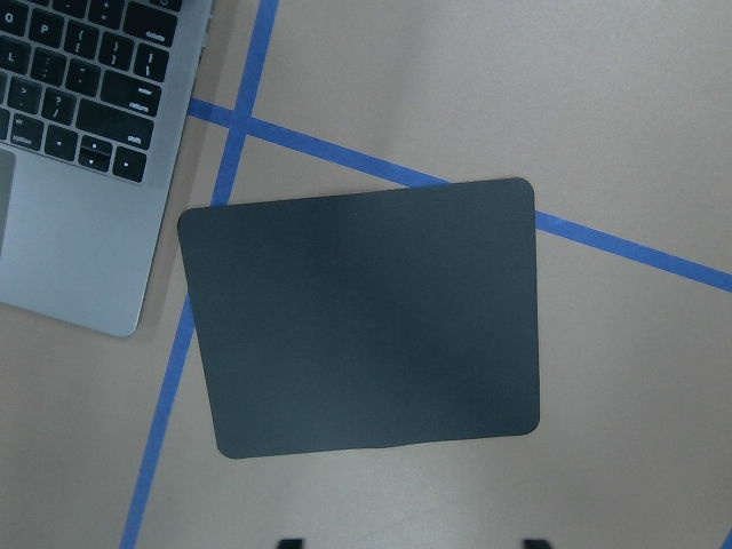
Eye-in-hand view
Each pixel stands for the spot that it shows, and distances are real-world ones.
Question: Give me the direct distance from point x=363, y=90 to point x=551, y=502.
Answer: They're about 291 mm apart.

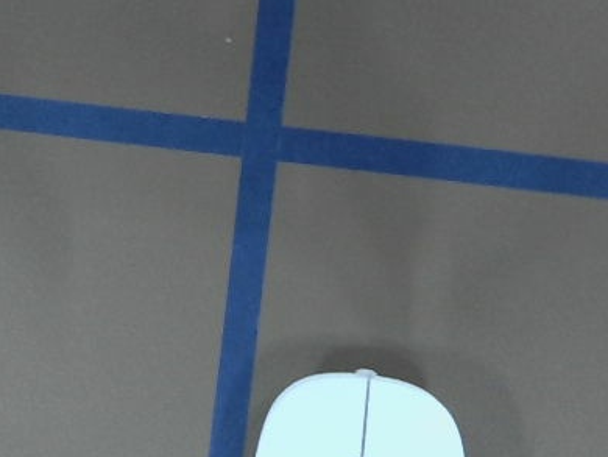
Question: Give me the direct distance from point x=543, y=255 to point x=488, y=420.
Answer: They're about 47 mm apart.

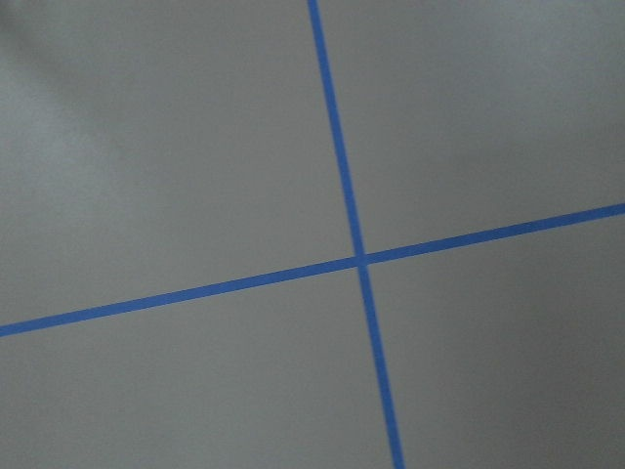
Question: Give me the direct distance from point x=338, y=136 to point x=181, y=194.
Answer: They're about 166 mm apart.

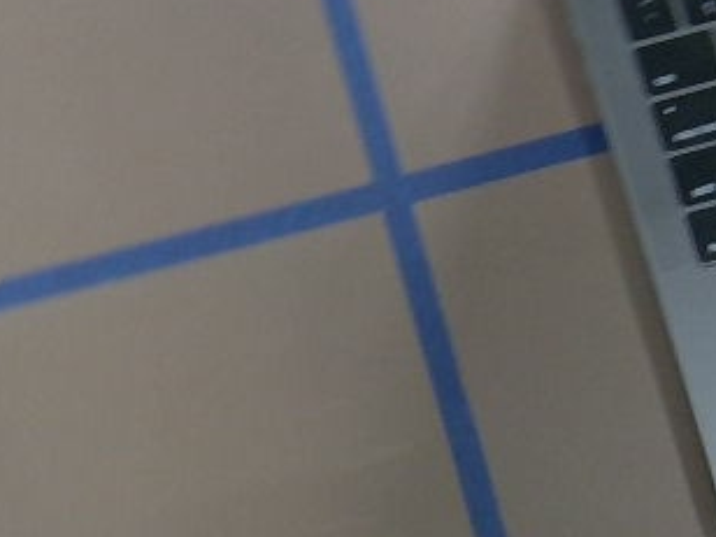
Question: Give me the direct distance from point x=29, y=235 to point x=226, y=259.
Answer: They're about 64 mm apart.

